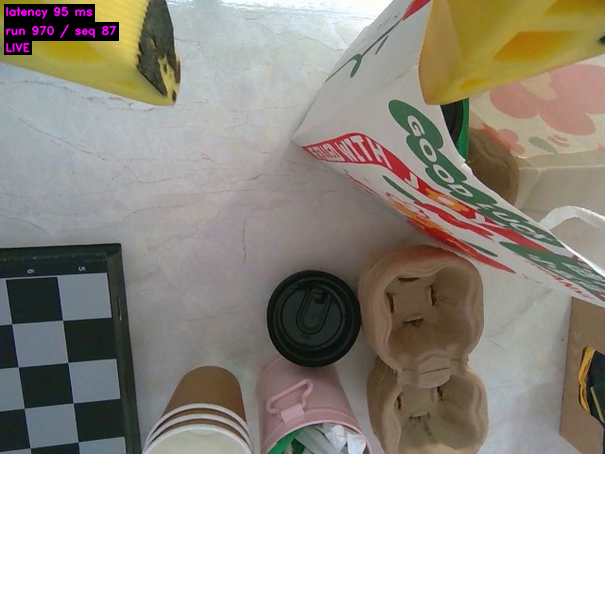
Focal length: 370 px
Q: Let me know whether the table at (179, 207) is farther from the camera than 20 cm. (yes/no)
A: Yes.
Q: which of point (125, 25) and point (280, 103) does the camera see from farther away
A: Point (280, 103).
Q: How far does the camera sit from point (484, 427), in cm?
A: 36.0 cm.
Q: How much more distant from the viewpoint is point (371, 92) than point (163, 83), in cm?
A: 6.3 cm.
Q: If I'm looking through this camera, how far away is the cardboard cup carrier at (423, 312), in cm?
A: 37.4 cm.
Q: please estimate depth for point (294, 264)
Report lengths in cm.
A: 38.8 cm.
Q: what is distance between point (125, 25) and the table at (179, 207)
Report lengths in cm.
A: 30.8 cm.
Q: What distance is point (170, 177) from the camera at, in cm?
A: 35.4 cm.
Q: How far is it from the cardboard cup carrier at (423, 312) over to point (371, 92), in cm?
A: 28.4 cm.
